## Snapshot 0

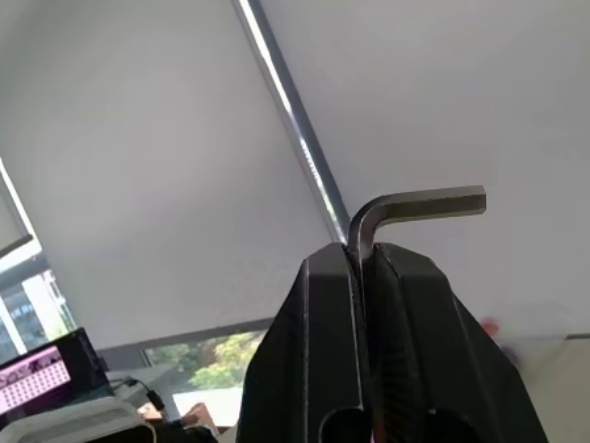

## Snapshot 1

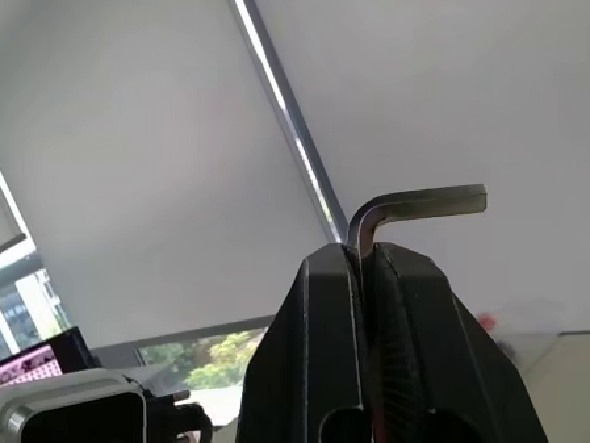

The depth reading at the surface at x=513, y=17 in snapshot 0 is 0.63 m.
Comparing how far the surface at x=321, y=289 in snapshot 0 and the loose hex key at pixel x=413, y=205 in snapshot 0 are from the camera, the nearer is the surface at x=321, y=289 in snapshot 0.
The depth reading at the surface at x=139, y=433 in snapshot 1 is 0.17 m.
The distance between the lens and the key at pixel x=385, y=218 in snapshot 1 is 0.10 m.
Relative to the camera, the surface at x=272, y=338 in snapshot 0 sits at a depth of 0.07 m.
